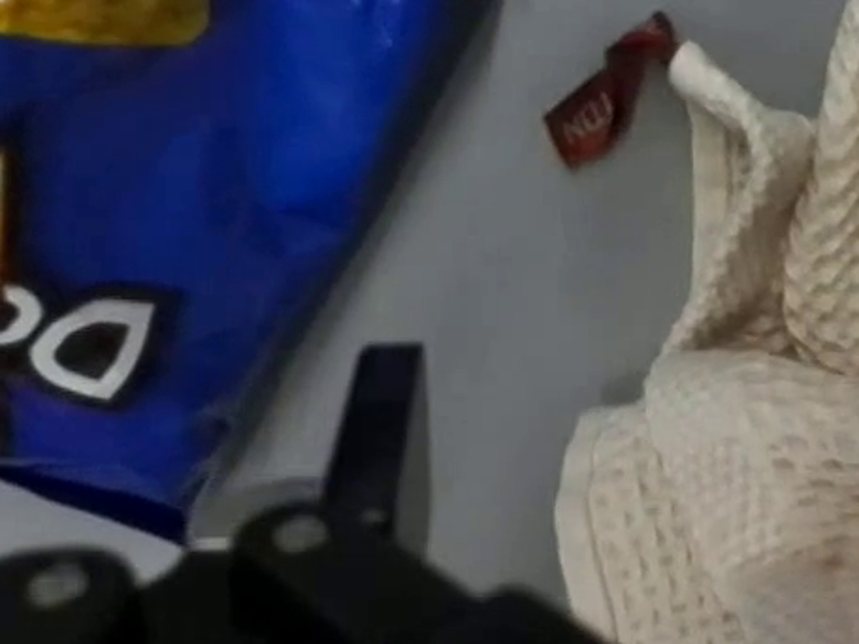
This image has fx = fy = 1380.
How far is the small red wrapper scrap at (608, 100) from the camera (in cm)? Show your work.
True size ≈ 3.1 cm
Endpoints: (557, 154), (674, 31)
Apparent size = √((674 − 557)² + (154 − 31)²) = 170 px
Depth = focal length × true size ÷ apparent size = 1380 × 3.1 ÷ 170 = 25.2 cm
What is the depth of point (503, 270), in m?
0.264
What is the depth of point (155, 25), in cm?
20.3
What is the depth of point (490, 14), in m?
0.248
